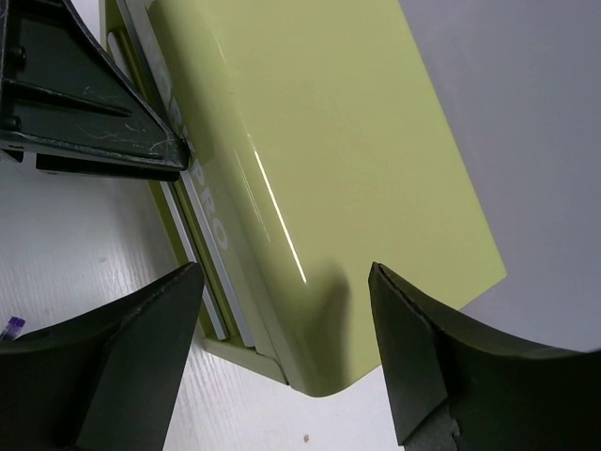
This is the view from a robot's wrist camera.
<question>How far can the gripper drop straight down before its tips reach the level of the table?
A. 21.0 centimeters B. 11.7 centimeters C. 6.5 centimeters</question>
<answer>A</answer>
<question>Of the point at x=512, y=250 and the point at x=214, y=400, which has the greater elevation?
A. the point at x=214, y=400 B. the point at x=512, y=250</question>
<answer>B</answer>
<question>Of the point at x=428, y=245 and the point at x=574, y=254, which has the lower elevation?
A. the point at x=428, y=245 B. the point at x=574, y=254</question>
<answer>B</answer>
